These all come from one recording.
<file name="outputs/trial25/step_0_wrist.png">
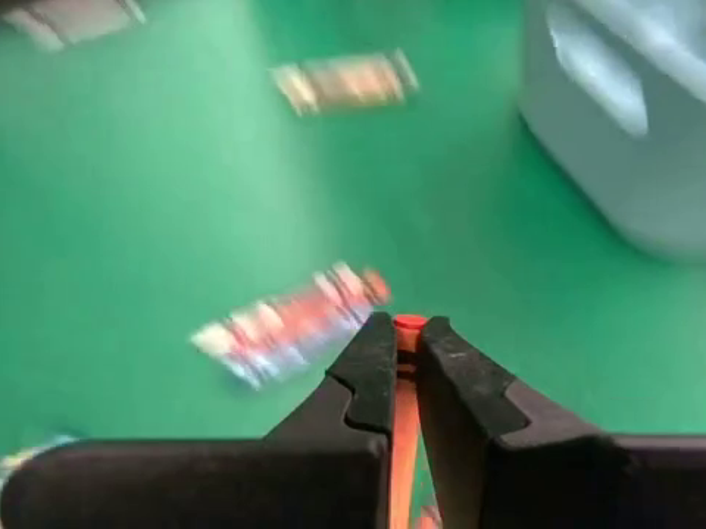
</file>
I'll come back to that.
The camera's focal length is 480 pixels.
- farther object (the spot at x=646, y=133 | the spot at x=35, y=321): spot at x=35, y=321
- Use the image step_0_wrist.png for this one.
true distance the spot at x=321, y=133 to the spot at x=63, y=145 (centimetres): 18.2
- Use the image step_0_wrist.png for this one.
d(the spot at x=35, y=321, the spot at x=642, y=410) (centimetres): 32.3
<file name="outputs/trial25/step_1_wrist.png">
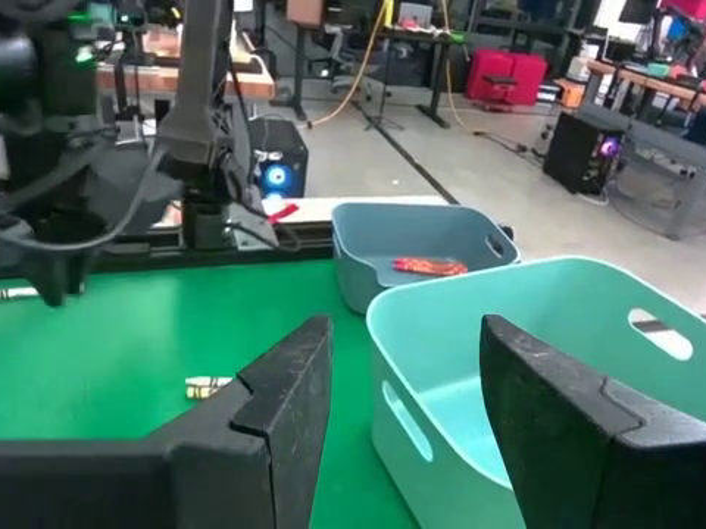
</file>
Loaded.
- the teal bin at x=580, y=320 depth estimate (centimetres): 46.8
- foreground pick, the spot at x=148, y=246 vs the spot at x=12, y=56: spot at x=12, y=56
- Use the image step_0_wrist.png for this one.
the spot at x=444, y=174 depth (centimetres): 28.5
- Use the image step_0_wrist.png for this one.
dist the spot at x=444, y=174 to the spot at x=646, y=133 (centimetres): 11.7
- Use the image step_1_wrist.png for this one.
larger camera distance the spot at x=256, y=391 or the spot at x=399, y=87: spot at x=399, y=87
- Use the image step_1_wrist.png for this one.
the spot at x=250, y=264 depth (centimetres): 59.9
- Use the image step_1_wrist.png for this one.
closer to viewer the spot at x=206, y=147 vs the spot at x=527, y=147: spot at x=206, y=147
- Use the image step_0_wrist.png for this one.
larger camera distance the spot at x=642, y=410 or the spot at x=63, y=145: spot at x=63, y=145
